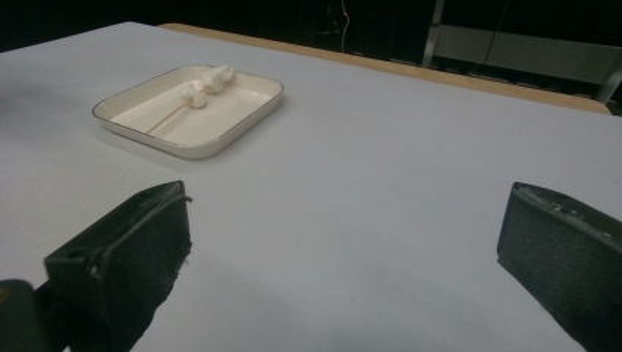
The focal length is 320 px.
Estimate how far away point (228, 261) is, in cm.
19.2
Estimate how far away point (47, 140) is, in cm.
29.6
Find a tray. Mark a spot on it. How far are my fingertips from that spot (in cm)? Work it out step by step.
Where the fingertips would meet: pixel (335, 194), depth ≈ 11.2 cm
Tray: pixel (197, 131), depth ≈ 30.5 cm
Forward = object depth - fingertip depth = 30.5 - 11.2 = 19.3 cm
Right of the fingertips ≈ -11.7 cm
Down from the fingertips ≈ -4.9 cm
Distance = √(forward² + right² + down²) = √(19.3² + (-11.7)² + (-4.9)²) = 23.1 cm
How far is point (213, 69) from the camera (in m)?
0.385
